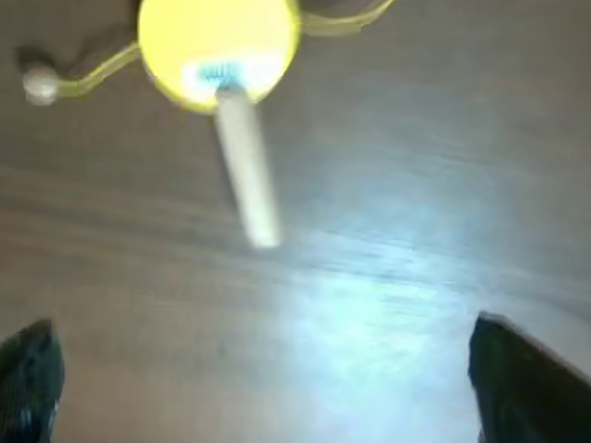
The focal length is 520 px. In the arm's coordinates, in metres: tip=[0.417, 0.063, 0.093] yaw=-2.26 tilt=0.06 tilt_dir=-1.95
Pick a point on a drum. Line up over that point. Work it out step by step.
Drum: pixel (221, 23)
Where the gripper would land: (238, 159)
Error right in the picture ≈ -0.004 m
Error up in the picture ≈ 0.044 m
Picture right, in the arm's axes = (cos(yaw), sin(yaw)) = (cos(-2.26), sin(-2.26)) = (-0.636, -0.772)
Picture up, in the arm's axes = (-sin(yaw), cos(yaw)) = (0.772, -0.636)
Move = error right * picture right + error up * picture up = -0.004 * (-0.636, -0.772) + 0.044 * (0.772, -0.636) = (0.037, -0.025) m
New position = tip + move = (0.417, 0.063) + (0.037, -0.025) = (0.454, 0.038) m
Distance to move = sqrt(0.037^2 + (-0.025)^2) = 0.045 m
Lined up before the move (within 0.02 m)? 0.045 >= 0.02, so no
